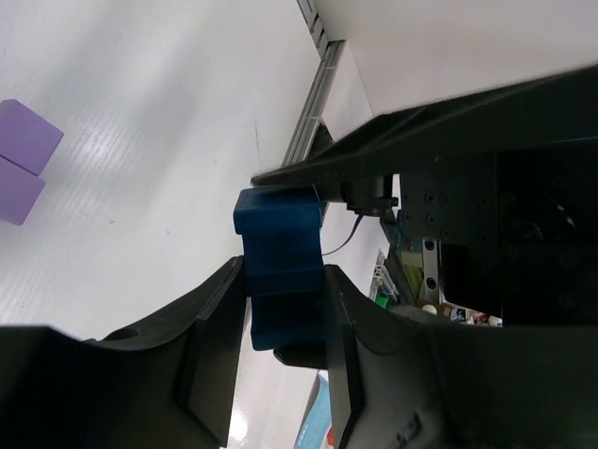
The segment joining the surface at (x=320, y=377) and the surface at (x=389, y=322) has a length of 70.4 centimetres.
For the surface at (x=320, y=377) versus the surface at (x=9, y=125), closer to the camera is the surface at (x=9, y=125).
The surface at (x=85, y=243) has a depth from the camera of 29.3 centimetres.
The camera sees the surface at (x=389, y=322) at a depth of 8.4 centimetres.
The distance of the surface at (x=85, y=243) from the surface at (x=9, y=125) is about 12.3 centimetres.
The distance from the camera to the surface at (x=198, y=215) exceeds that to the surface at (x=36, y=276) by 13.8 centimetres.
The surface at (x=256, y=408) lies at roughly 53.2 centimetres from the camera.
